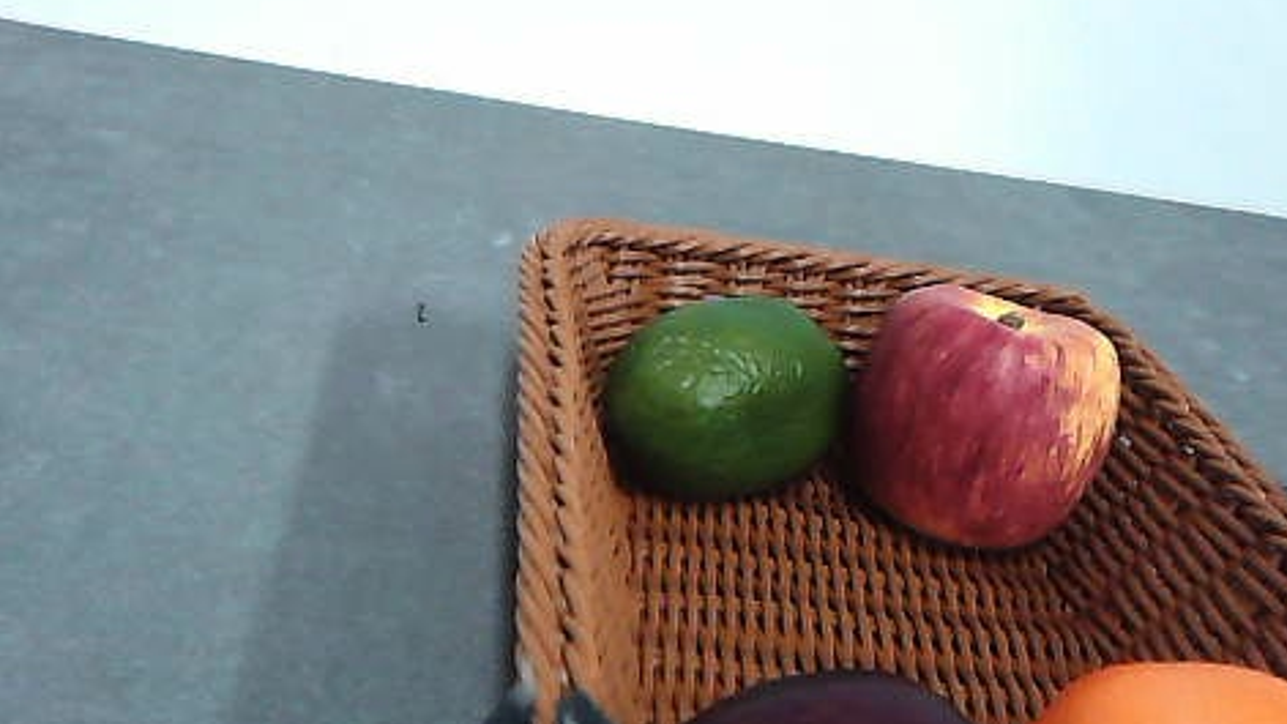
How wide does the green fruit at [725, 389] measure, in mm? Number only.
70
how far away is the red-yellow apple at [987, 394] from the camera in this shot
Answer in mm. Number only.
332
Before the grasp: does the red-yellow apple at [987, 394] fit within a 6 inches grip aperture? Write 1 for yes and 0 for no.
1
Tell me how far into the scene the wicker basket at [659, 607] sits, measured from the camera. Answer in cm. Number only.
32.2
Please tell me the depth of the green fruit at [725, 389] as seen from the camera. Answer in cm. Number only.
33.7
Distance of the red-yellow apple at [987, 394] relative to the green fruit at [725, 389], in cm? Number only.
6.9
